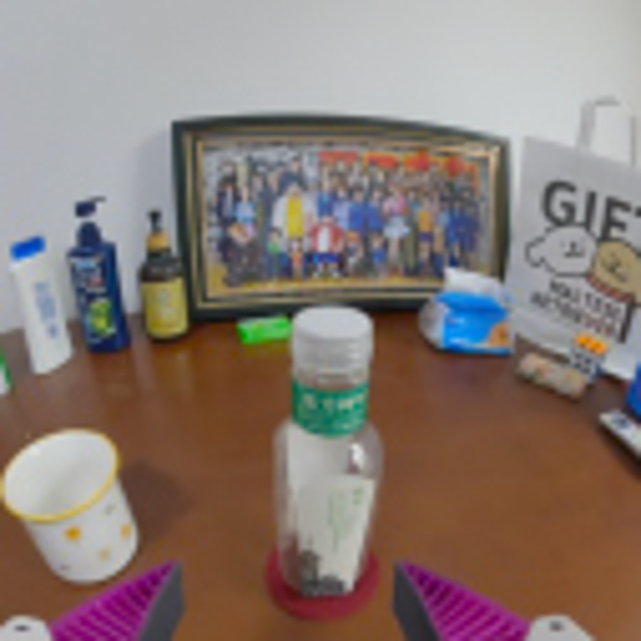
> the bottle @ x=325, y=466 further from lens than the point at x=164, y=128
Nope
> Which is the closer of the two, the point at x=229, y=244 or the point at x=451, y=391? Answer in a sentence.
In this photo, of the point at x=229, y=244 and the point at x=451, y=391, the one closer to the camera is the point at x=451, y=391.
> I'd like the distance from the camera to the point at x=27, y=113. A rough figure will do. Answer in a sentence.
Measured from the camera, the point at x=27, y=113 is 59 cm away.
